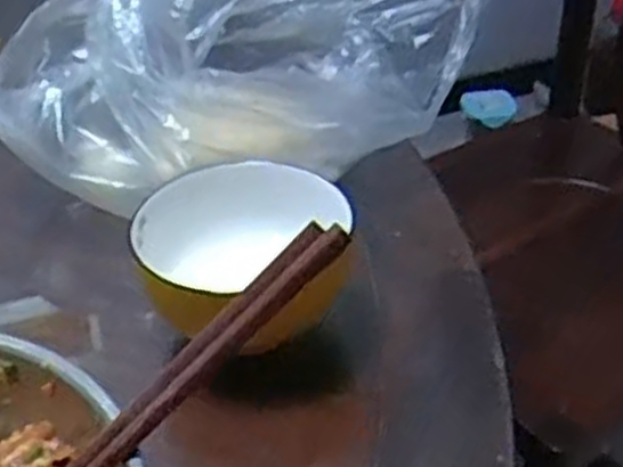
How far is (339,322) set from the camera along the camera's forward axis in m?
0.493

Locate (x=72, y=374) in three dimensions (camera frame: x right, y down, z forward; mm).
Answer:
(-96, 57, 363)

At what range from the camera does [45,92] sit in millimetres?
549

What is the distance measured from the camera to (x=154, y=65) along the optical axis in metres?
0.527

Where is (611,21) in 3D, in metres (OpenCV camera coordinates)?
(0.623, -0.443, 1.957)

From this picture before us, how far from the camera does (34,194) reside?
24.25 inches

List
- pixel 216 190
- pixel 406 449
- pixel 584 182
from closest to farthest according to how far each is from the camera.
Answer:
pixel 406 449, pixel 216 190, pixel 584 182

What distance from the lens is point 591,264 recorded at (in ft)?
4.179

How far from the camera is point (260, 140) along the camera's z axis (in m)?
0.548

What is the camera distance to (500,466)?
42.7 cm

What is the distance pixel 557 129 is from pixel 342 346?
2.668 feet

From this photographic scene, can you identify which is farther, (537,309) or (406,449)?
(537,309)

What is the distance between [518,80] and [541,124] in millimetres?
1310

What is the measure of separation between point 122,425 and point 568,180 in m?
0.990

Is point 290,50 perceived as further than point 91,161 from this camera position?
Yes

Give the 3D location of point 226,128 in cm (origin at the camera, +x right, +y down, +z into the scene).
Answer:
(-5.0, -6.1, 53.2)

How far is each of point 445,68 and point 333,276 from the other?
201 millimetres

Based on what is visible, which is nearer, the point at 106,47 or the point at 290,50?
the point at 106,47

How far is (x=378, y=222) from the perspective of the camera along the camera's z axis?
1.838 feet

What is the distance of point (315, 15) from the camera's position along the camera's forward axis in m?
0.717

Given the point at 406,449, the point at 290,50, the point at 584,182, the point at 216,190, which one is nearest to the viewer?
the point at 406,449

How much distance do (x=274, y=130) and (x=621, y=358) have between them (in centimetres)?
93.9

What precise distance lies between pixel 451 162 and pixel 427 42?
58.7cm
